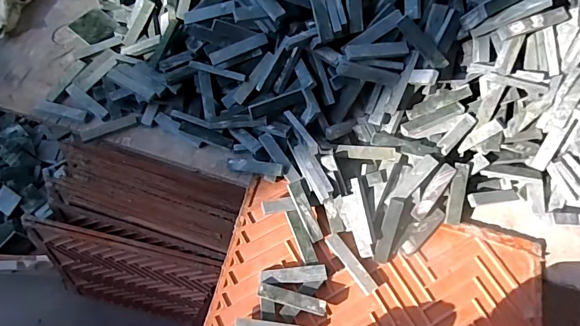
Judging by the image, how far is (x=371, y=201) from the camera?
0.396 meters

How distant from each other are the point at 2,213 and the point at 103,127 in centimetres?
42.9

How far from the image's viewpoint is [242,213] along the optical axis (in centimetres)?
39.6

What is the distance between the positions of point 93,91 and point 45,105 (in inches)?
2.06

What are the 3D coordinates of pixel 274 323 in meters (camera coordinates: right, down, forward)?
(-0.016, 0.142, 0.350)

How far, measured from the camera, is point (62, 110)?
0.397 meters

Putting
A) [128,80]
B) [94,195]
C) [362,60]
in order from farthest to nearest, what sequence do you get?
[94,195] → [128,80] → [362,60]

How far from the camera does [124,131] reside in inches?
16.06

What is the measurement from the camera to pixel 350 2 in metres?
0.364

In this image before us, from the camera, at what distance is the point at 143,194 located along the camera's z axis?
21.92 inches

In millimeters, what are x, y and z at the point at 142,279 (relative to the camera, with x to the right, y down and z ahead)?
(-244, 191, 617)

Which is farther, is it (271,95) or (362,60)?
(271,95)

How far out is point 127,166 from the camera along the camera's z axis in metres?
0.564

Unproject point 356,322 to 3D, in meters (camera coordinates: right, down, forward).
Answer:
(0.059, 0.146, 0.374)

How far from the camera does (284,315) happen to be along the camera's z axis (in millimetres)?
363

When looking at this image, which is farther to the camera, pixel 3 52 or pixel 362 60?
pixel 3 52

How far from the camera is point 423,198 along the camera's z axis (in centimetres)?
40.2

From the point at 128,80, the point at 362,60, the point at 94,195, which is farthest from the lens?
the point at 94,195

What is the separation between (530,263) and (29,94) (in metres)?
0.550

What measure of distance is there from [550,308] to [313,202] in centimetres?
74.8

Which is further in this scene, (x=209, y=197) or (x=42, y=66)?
(x=209, y=197)

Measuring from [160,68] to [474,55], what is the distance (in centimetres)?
31.3

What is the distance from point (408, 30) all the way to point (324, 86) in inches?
3.56
